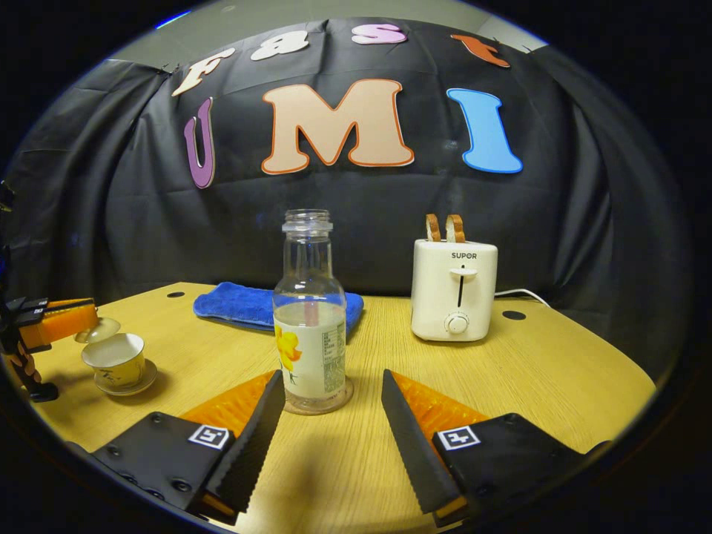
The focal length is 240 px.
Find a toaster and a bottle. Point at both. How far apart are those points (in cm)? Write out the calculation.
Toaster: at (455, 289), depth ≈ 29.3 cm
Bottle: at (309, 326), depth ≈ 16.5 cm
Difference across the image ≈ 17.8 cm
Depth difference = 29.3 - 16.5 = 12.8 cm
Distance = √(difference across the image² + depth difference²) = √(17.8² + 12.8²) = 21.9 cm
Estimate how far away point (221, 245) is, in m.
0.64
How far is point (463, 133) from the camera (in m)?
0.41
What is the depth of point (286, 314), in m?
0.17
